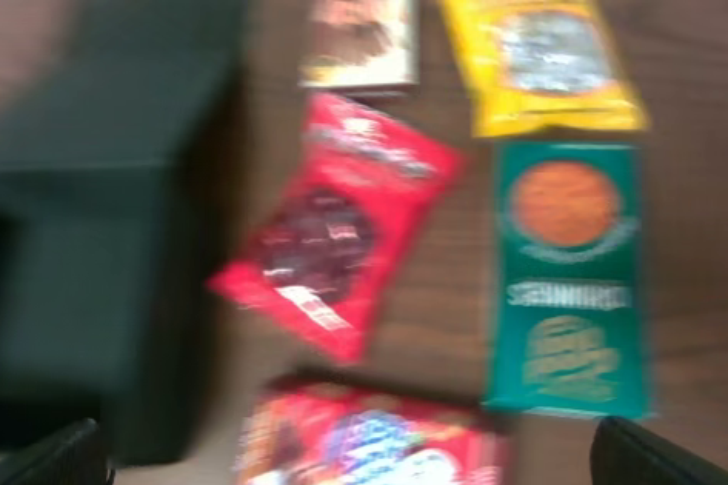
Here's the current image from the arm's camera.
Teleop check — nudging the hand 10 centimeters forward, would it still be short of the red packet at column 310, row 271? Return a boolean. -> true
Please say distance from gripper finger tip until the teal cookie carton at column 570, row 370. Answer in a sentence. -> The distance separating the teal cookie carton from the fingertips is 20.6 centimeters.
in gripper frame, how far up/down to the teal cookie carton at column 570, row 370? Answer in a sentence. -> The up/down offset of the teal cookie carton at column 570, row 370 from the tool axis, in the gripper's own frame, is 8.3 centimeters down.
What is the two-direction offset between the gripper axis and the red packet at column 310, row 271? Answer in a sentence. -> The alignment correction needed for the red packet at column 310, row 271 in the gripper's own frame is 2.2 centimeters left and 6.0 centimeters down.
